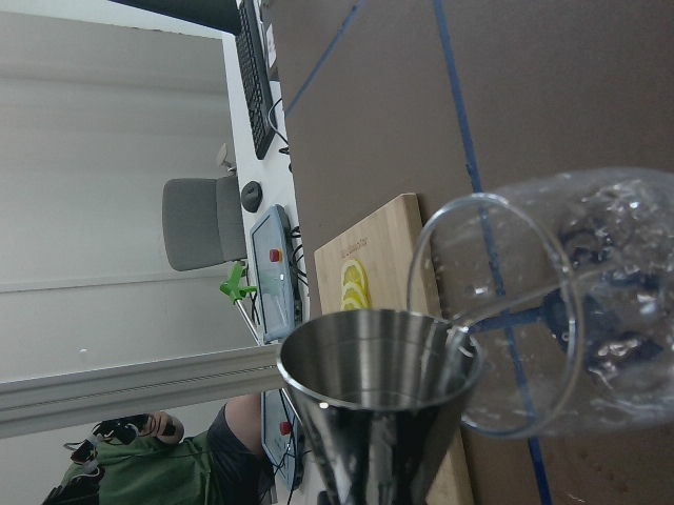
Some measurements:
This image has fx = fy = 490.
The spot at pixel (86, 464) has a depth from the camera of 1.13m.
The spot at pixel (264, 279) has a depth from the camera of 1.22m.
The spot at pixel (129, 270) has a depth from the camera of 2.50m.
The spot at pixel (135, 214) has a depth from the camera of 2.58m.
The spot at pixel (533, 460) has a depth from the camera of 0.37m.
The spot at pixel (67, 386) has a depth from the camera of 0.58m.
